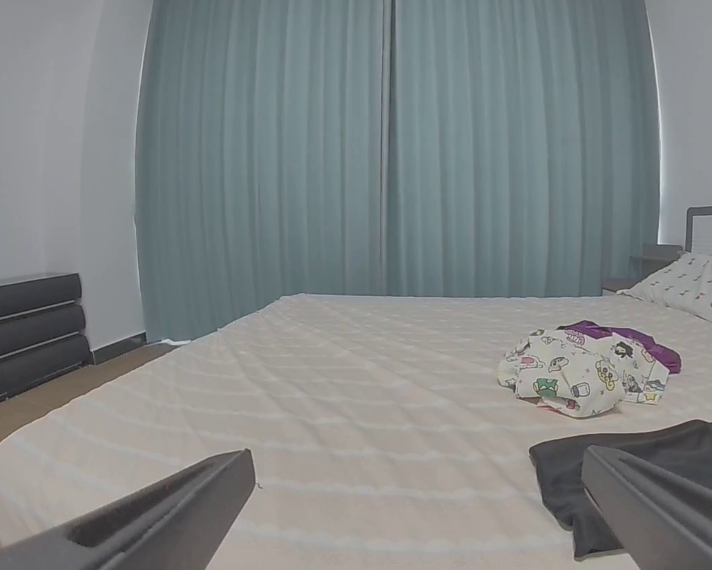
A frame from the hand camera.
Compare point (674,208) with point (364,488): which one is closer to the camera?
Point (364,488).
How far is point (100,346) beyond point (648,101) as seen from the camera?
49 centimetres.
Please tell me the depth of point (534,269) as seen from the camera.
183 centimetres.
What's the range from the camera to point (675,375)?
57 centimetres.
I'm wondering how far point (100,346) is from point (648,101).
363 centimetres.
